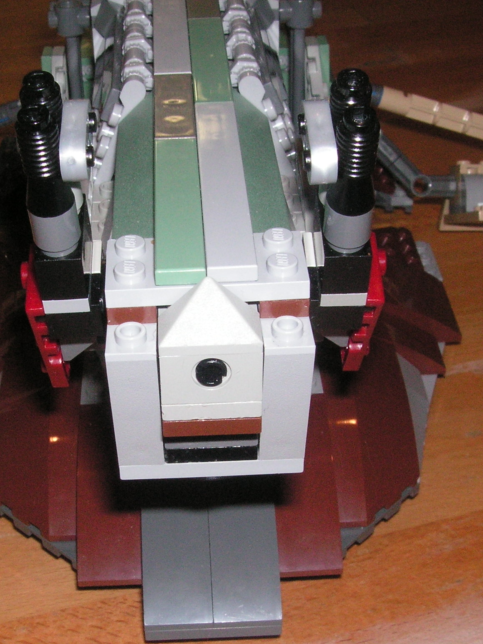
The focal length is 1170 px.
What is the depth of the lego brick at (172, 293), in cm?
18.8
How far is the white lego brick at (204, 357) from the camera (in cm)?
18.8
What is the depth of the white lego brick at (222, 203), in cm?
20.8
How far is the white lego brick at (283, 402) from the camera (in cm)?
19.4
